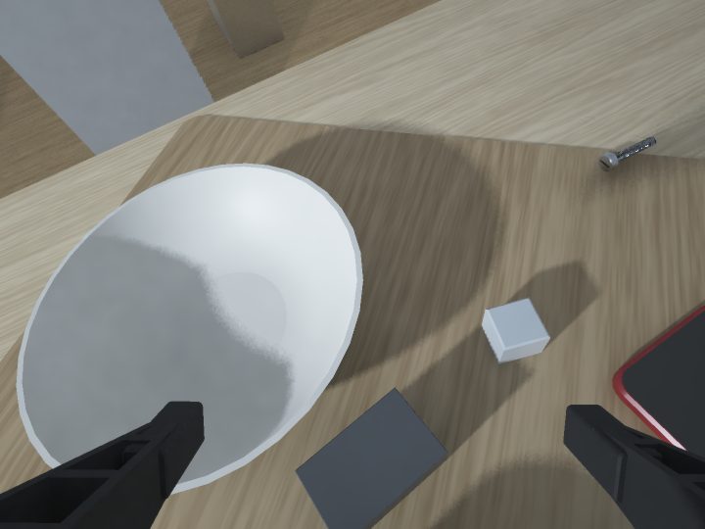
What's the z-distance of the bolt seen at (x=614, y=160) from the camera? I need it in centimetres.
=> Around 24.9 centimetres.
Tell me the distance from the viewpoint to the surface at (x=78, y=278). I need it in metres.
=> The surface at (x=78, y=278) sits about 0.239 metres away.
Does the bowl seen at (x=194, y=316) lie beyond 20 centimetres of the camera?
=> yes
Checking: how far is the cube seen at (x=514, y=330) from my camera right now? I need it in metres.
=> Estimated at 0.193 metres.
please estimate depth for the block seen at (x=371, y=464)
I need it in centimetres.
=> The camera is 16.8 centimetres from the block seen at (x=371, y=464).
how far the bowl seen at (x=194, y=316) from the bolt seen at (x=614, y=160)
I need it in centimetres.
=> 28.2 centimetres
